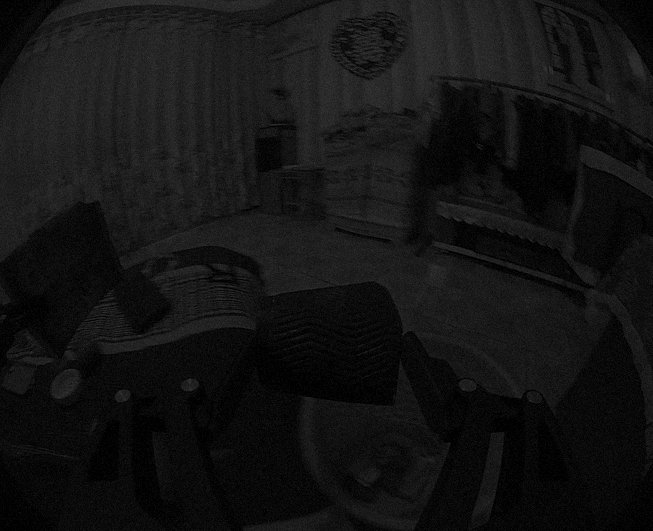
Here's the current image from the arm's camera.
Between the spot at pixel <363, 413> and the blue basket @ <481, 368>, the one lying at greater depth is the spot at pixel <363, 413>.
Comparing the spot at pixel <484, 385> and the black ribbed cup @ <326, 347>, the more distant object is the spot at pixel <484, 385>.
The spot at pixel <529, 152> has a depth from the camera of 104.5 cm.
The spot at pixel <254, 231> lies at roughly 230.6 cm from the camera.
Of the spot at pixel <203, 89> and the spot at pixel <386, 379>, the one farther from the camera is the spot at pixel <203, 89>.
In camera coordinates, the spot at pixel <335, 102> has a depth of 219.1 cm.
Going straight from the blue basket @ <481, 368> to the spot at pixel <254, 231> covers 227.7 cm.
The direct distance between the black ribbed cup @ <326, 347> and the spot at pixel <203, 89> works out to 297.9 cm.
